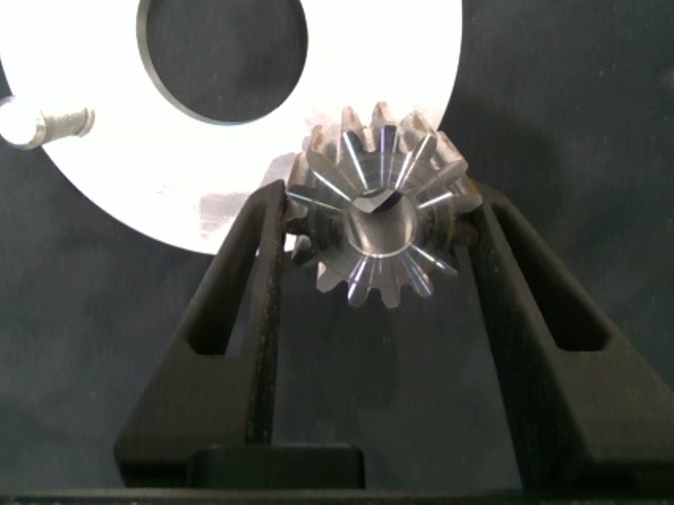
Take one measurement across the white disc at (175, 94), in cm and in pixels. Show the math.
Actual span ≈ 13.4 cm
Edges: (15, 94), (450, 94)
Span in pixels = 450 - 15 = 435 px
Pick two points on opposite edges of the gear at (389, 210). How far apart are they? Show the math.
Actual span ≈ 3.7 cm
Edges: (292, 174), (453, 234)
Span in pixels = √((453 - 292)² + (234 - 174)²) = 172 px
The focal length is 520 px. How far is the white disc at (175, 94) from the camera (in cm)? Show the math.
Distance from the camera = focal length · actual span / span in pixels = 520 · 13.4 / 435 = 16.0 cm
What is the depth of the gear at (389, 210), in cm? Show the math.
Distance from the camera = focal length · actual span / span in pixels = 520 · 3.7 / 172 = 11.2 cm
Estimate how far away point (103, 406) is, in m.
0.209
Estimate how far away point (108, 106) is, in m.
0.160
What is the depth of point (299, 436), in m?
0.206
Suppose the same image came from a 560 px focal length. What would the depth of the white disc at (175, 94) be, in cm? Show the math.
Distance from the camera = focal length · actual span / span in pixels = 560 · 13.4 / 435 = 17.3 cm
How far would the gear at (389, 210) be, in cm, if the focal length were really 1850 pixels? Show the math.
Distance from the camera = focal length · actual span / span in pixels = 1850 · 3.7 / 172 = 39.8 cm
